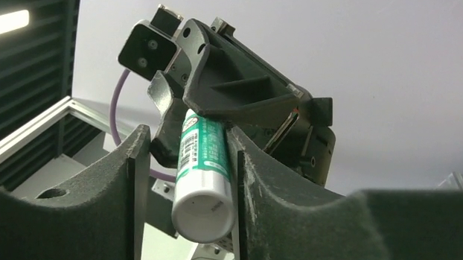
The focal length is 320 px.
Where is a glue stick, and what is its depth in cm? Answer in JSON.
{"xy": [204, 212], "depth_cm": 10.4}
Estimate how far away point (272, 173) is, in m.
0.099
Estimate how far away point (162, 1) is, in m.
0.714
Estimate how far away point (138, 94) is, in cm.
86.4
